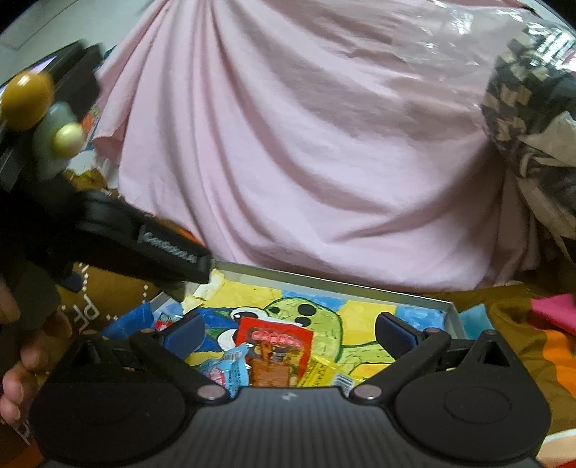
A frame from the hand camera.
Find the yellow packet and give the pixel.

(x=324, y=371)

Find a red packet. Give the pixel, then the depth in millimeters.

(x=275, y=346), 250 millimeters

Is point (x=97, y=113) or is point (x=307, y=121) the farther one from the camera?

point (x=97, y=113)

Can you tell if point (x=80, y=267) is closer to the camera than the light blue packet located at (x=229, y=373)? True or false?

false

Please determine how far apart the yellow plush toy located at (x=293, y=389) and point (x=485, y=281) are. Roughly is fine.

not in the image

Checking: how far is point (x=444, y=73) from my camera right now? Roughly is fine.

349 millimeters

